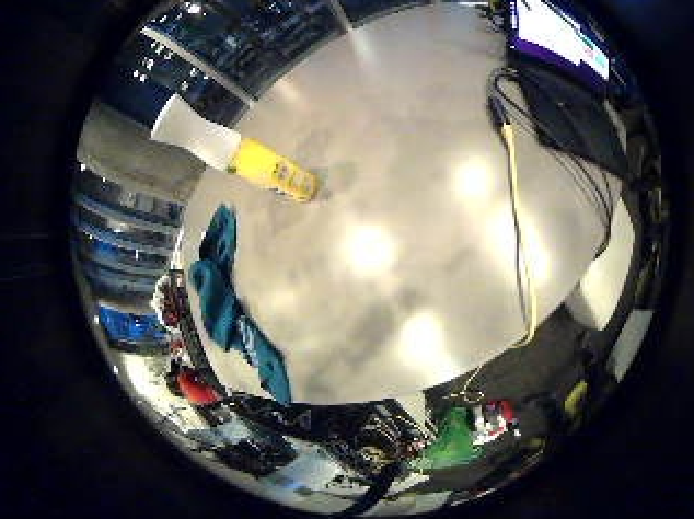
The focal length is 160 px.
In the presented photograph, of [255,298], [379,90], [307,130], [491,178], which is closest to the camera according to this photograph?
[491,178]

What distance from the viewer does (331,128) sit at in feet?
0.822

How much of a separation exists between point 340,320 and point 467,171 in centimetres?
27.8

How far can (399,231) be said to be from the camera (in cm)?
20.6

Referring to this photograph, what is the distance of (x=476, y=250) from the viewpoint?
16.3 cm

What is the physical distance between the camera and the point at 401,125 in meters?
0.193

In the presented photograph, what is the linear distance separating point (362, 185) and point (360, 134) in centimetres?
9.9

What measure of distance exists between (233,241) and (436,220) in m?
0.449

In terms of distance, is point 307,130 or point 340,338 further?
point 307,130

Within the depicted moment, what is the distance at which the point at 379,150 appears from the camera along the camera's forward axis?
8.34 inches

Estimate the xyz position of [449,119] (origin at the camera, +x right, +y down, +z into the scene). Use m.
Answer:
(0.155, -0.205, 0.157)

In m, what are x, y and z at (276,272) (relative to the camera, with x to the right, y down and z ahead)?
(-0.133, 0.029, 0.309)

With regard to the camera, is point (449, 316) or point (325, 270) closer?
point (449, 316)

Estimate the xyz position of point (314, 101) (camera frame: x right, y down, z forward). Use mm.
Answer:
(-94, -362, 273)

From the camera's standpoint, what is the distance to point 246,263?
14.23 inches

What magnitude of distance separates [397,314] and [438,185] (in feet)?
0.589

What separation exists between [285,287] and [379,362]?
19.7 centimetres

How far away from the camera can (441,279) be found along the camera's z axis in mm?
185

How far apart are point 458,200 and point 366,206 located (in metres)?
0.127

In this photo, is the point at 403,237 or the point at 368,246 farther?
the point at 368,246

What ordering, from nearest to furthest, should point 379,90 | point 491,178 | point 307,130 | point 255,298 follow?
point 491,178, point 379,90, point 307,130, point 255,298

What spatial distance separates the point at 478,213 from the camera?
0.158 metres

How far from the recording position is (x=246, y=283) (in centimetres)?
36.2
